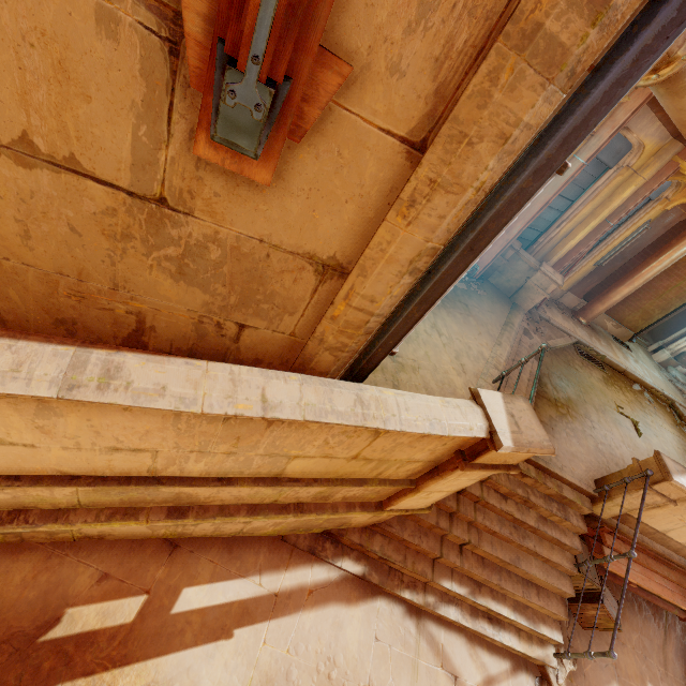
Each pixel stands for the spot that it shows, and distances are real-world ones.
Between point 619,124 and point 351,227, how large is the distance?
6.59 m

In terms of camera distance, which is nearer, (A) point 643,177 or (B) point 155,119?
(B) point 155,119

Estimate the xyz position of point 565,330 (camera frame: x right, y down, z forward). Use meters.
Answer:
(6.44, -0.36, 9.94)

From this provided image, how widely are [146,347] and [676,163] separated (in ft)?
32.5

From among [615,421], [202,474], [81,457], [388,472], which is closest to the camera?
[81,457]

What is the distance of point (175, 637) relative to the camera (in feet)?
11.3

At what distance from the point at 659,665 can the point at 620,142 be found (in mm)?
10600

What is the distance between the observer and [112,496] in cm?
266

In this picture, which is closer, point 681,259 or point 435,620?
point 435,620

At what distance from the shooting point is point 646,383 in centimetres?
1039

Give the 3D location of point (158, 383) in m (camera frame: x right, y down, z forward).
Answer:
(-0.97, 0.21, 1.79)

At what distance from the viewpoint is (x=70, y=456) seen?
2102 mm

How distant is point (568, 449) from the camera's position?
6.55 metres

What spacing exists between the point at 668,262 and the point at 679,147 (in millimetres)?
3903

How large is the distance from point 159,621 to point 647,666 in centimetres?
939

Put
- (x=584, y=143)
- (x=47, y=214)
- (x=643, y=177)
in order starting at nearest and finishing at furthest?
(x=47, y=214), (x=584, y=143), (x=643, y=177)

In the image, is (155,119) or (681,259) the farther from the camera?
(681,259)

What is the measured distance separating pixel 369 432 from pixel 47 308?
2122 millimetres

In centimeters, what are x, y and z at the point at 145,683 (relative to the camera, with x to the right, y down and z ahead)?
(-180, 310, 313)

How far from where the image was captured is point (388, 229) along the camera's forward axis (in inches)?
63.9

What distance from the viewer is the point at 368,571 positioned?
4859mm

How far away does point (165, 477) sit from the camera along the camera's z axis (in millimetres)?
2557

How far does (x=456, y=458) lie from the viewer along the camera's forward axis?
3.07m
